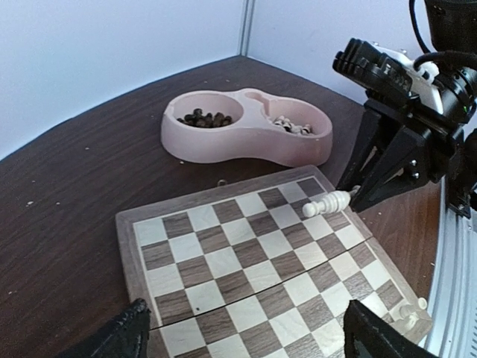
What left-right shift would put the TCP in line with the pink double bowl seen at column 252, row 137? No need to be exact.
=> Right by 6 mm.
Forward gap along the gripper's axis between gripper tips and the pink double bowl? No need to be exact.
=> 316 mm.
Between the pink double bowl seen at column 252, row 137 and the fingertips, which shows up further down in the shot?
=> The fingertips.
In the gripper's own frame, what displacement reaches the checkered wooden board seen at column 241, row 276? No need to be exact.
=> Left by 7 mm, down by 92 mm, forward by 117 mm.
